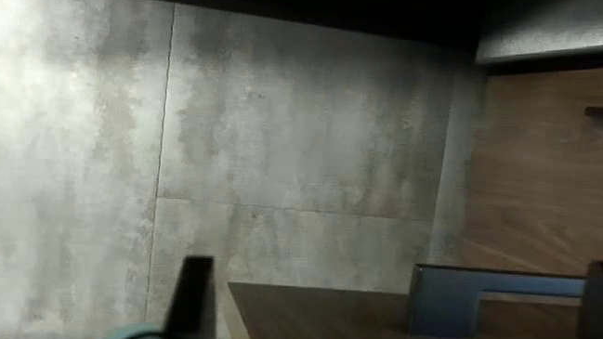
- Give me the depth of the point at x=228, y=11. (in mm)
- Close to 1024 millimeters.
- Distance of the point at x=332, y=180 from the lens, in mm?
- It's 1087 millimeters away.
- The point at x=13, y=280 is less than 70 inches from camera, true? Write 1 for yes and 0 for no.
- 1
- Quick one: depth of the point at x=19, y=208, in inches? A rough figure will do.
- Depth: 39 inches.
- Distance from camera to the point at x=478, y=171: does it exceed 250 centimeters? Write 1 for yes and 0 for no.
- 0
